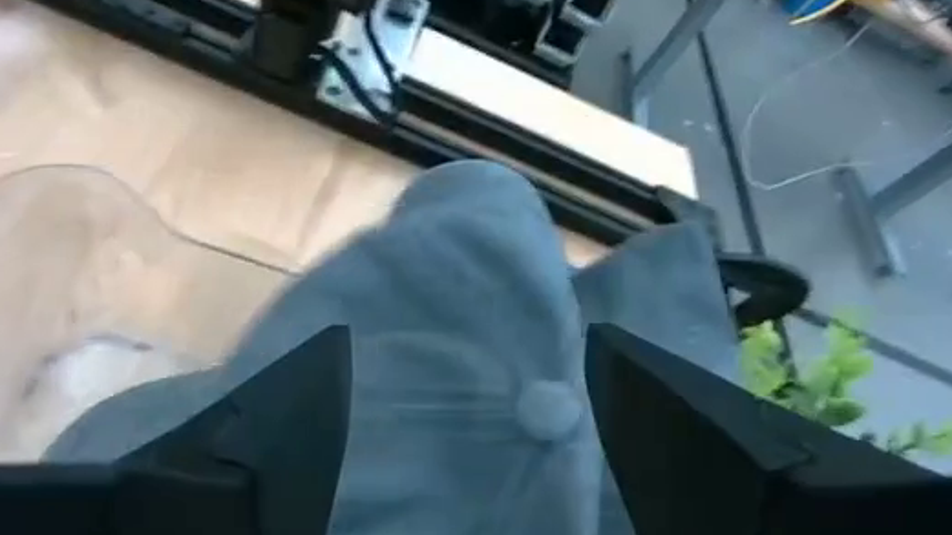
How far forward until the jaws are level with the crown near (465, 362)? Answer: ~0.066 m
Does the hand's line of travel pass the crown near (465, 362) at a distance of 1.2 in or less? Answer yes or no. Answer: no
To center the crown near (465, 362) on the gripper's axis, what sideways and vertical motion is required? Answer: right 0.007 m, down 0.044 m
